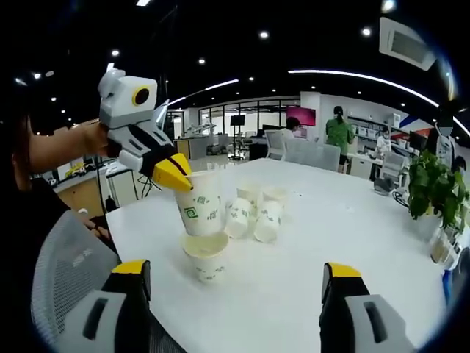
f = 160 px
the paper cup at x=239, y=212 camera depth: 363 mm
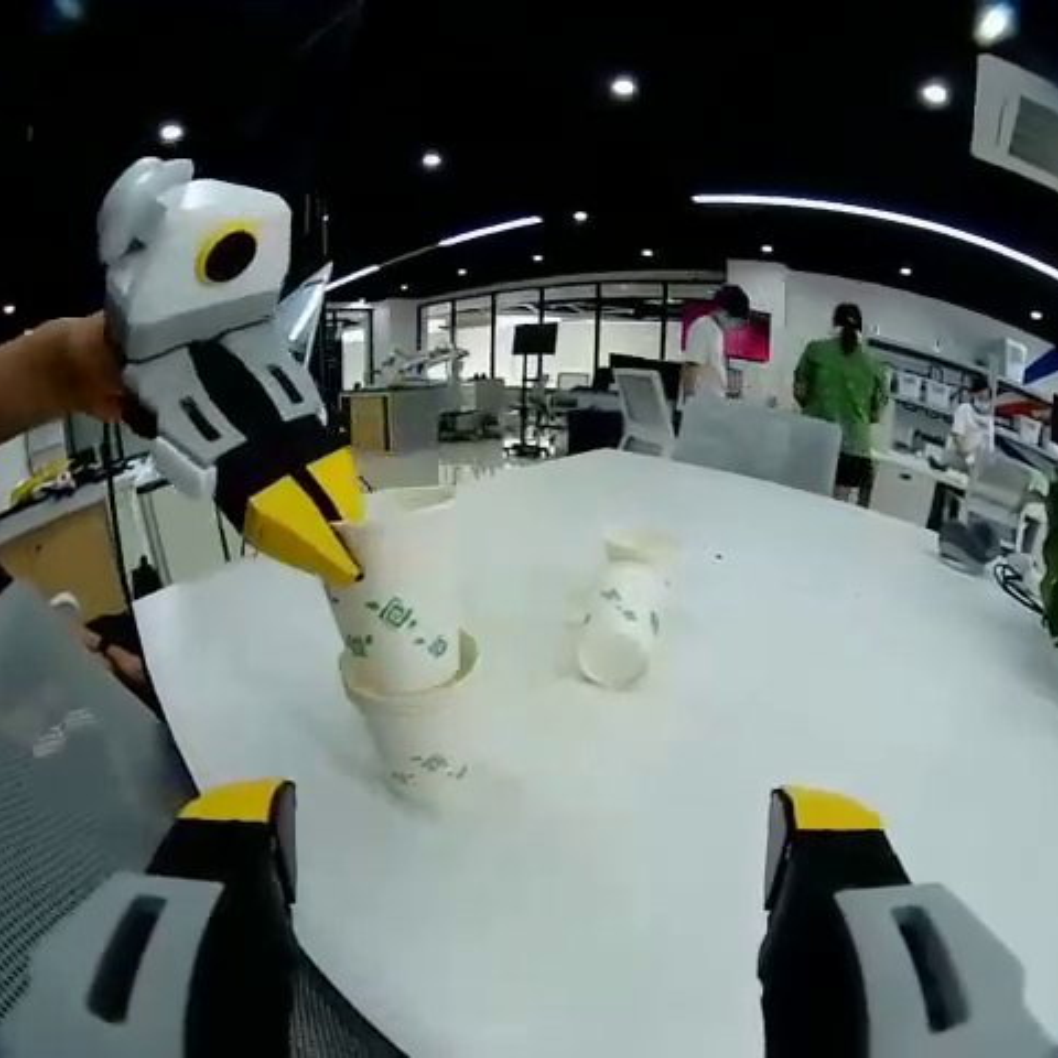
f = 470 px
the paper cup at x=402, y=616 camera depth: 184 mm
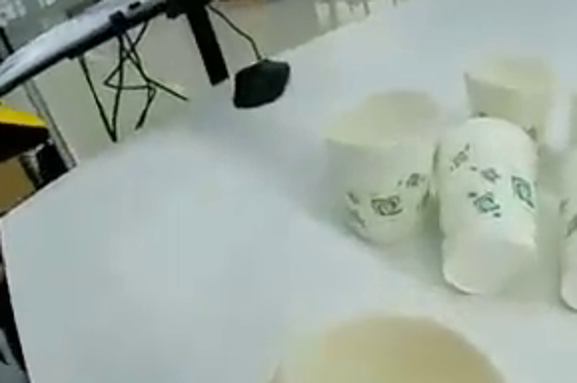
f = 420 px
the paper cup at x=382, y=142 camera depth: 219 mm
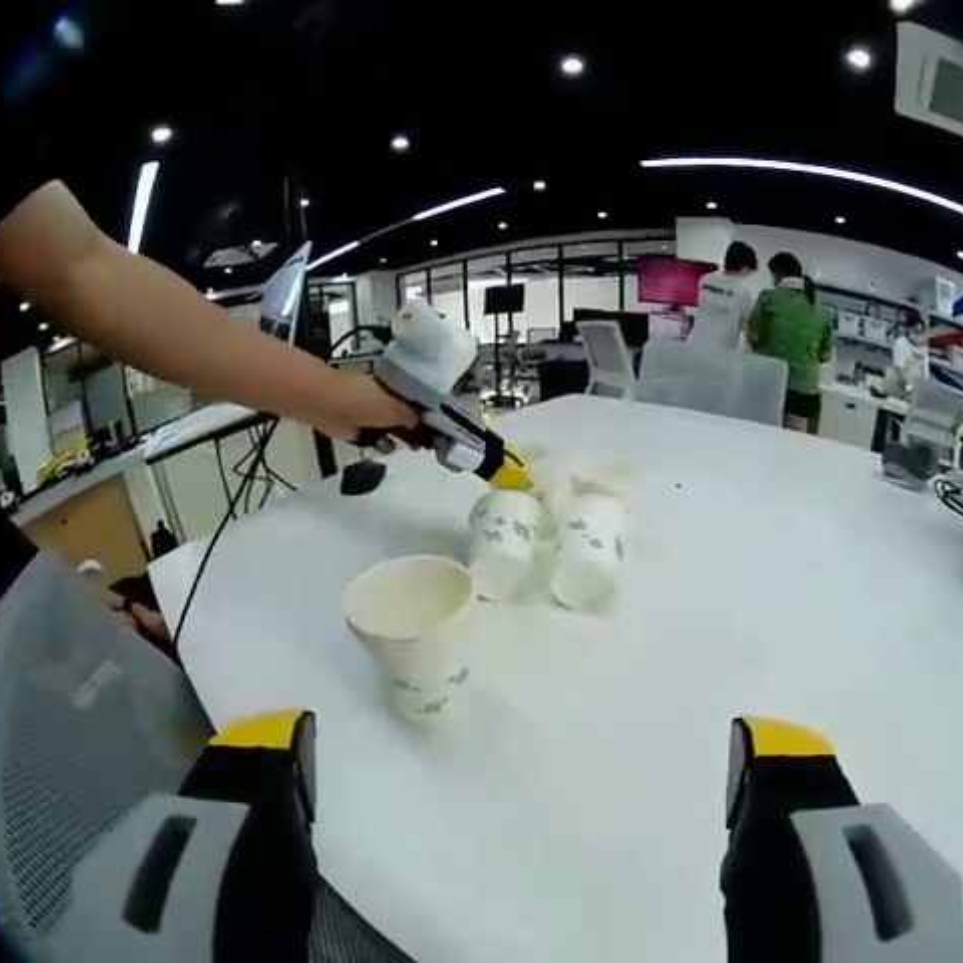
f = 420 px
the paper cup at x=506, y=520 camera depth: 371 mm
